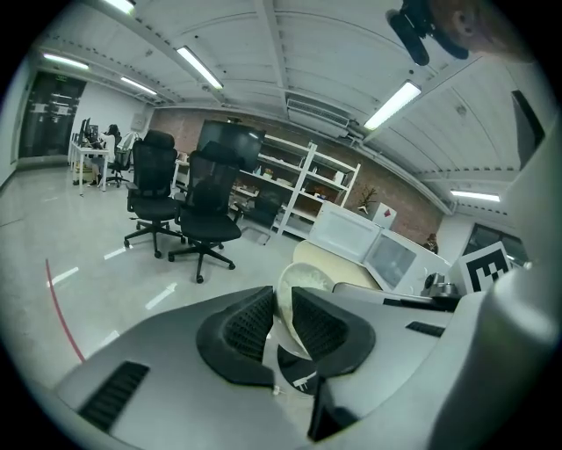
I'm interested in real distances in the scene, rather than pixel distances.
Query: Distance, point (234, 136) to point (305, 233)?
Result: Estimated: 235.4 cm.
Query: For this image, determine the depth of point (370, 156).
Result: I'd say 255.5 cm.
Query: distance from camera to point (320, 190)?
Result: Its depth is about 267.0 cm.
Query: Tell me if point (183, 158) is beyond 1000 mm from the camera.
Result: Yep
